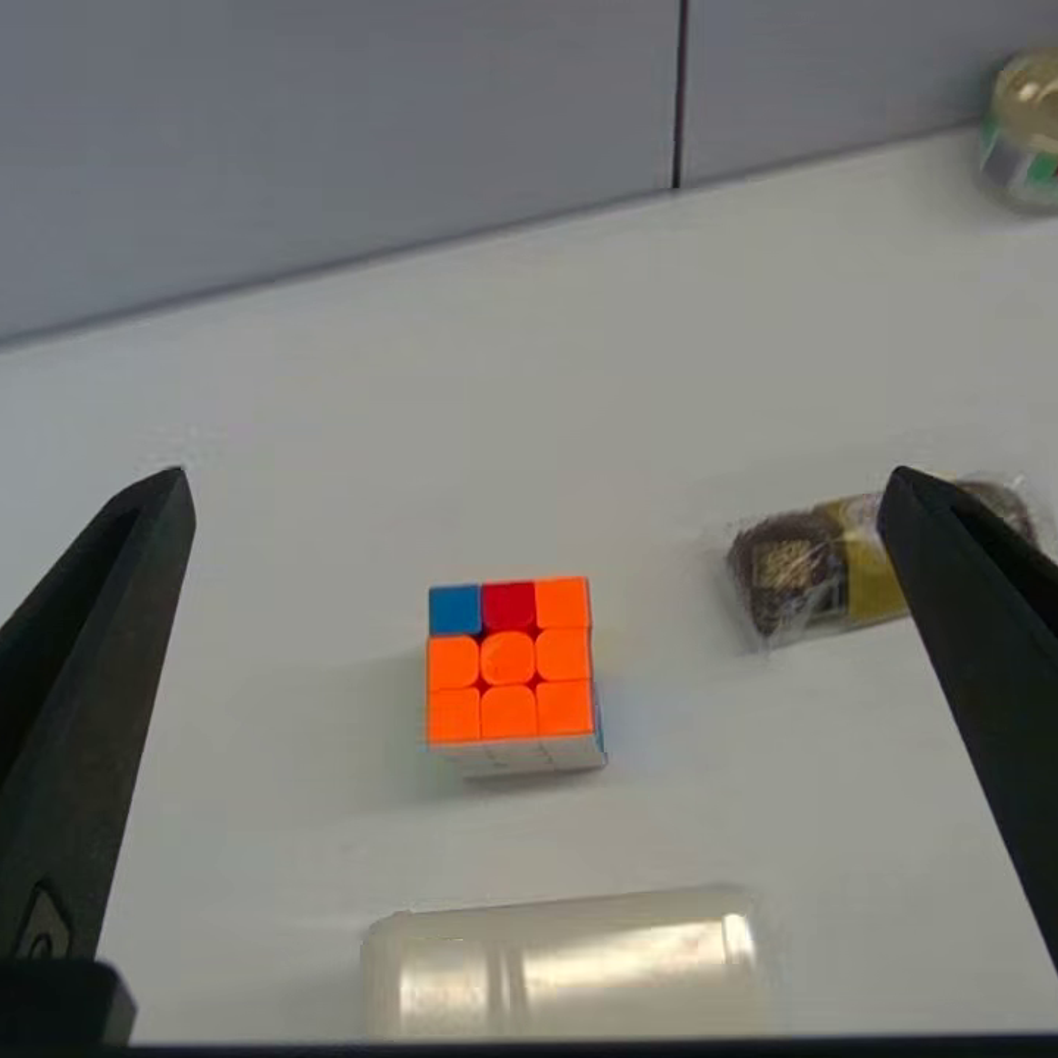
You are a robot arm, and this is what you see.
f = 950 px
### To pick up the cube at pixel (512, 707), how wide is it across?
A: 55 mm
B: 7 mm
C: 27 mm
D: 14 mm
A

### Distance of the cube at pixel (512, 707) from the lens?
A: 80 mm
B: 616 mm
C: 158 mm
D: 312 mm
D

